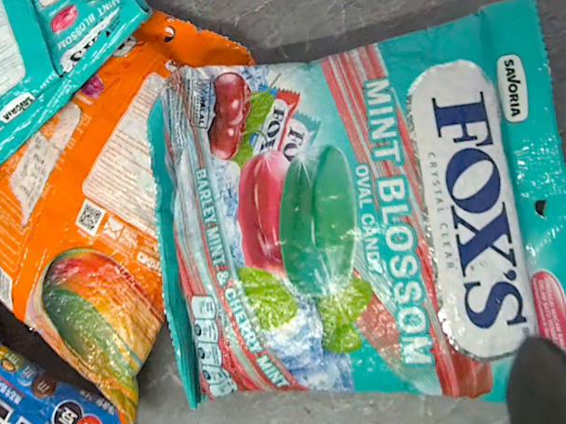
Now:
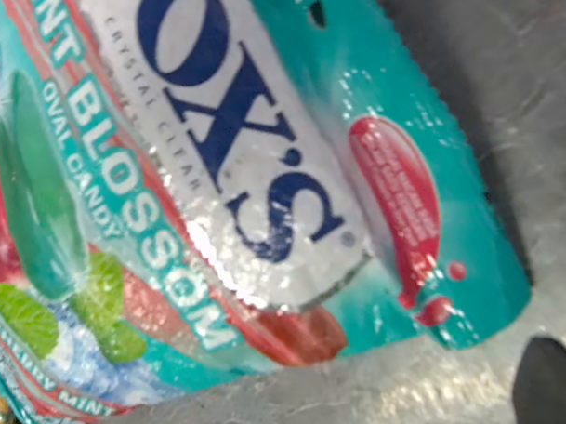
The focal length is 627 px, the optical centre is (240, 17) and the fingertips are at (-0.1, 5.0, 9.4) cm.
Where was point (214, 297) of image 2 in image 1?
[430, 332]
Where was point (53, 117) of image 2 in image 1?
[360, 186]
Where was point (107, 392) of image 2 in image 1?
[301, 368]
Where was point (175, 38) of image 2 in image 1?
[468, 182]
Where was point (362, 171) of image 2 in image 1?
[534, 299]
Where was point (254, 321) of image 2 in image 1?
[448, 355]
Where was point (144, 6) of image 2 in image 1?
[456, 157]
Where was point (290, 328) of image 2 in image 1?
[466, 368]
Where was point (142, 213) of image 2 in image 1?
[404, 267]
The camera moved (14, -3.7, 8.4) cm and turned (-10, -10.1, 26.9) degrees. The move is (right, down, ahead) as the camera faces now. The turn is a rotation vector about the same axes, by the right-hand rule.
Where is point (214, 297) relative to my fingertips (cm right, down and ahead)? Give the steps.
Match in image 1: (430, 332)
Lens distortion: small
With the camera's turn undone = (430, 332) rotated by (10, 10.1, -26.9) degrees = (645, 83)
Parallax in x = 645 - 214 = 431 px
Pixels from centre = 645 - 240 = 405 px
Depth = (focal length · move right - pixels from centre · move ahead) / parallax = (627 · 14 - 405 · 8.4) / 431 = (8778 - 3402) / 431 = 5376 / 431 = 12.5 cm
Right of the camera ≈ -0.5 cm
Down from the camera ≈ 5.2 cm
Offset = (right, down, depth) - fingertips = (-0.5, 5.2, 12.5) - (-0.1, 5.0, 9.4) = (-0.4, 0.2, 3.1) cm
Between the fingers? no
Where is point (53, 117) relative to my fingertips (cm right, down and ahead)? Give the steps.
Match in image 1: (360, 186)
Lens distortion: small
With the camera's turn undone = (360, 186) rotated by (10, 10.1, -26.9) degrees = (514, -18)
Parallax in x = 514 - 53 = 461 px
Pixels from centre = 514 - 240 = 274 px
Depth = (focal length · move right - pixels from centre · move ahead) / parallax = (627 · 14 - 274 · 8.4) / 461 = (8778 - 2301.6) / 461 = 6476.4 / 461 = 14.0 cm
Right of the camera = (x - centre x) · depth / focal length = (53 - 240) · 14.0 / 627 = -4.2 cm
Down from the camera = (y - centre y) · depth / focal length = (117 - 17) · 14.0 / 627 = 2.2 cm
Offset = (right, down, depth) - fingertips = (-4.2, 2.2, 14.0) - (-0.1, 5.0, 9.4) = (-4.1, -2.8, 4.6) cm
Between the fingers? no
